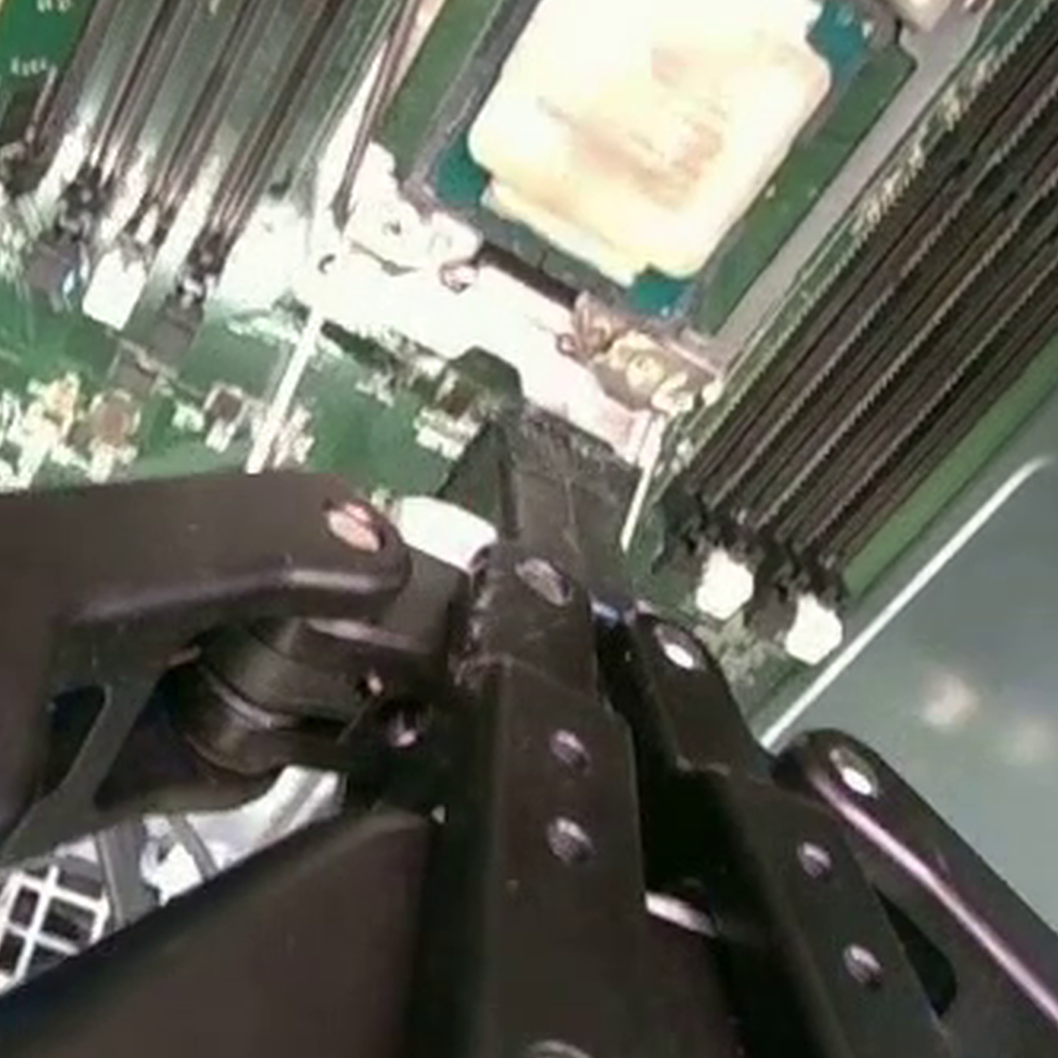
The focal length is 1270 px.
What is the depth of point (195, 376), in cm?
21.8
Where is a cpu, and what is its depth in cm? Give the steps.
Pixel: (665, 84)
Edge pixels: (531, 20), (771, 181)
Size in pixels = √((771 − 531)² + (181 − 20)²) = 289 px
Physical size ≈ 4.3 cm
Depth = focal length × physical size ÷ size in pixels = 1270 × 4.3 ÷ 289 = 18.9 cm
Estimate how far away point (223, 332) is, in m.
0.213
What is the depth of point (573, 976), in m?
0.071
